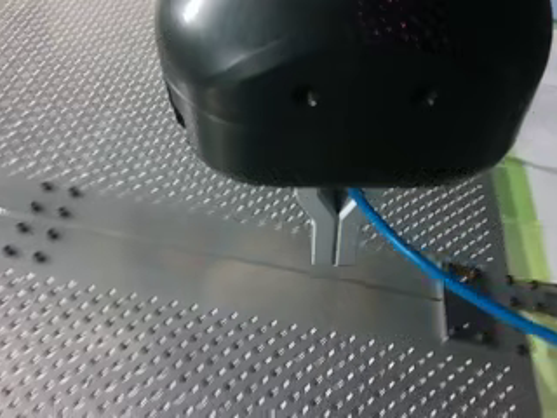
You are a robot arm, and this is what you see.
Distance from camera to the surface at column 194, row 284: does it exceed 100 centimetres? no
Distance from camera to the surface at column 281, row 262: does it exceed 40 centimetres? yes
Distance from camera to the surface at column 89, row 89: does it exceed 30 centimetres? yes
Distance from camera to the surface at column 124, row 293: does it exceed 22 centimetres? yes
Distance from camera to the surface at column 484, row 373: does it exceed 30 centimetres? yes
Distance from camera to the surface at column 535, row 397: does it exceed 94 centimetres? no
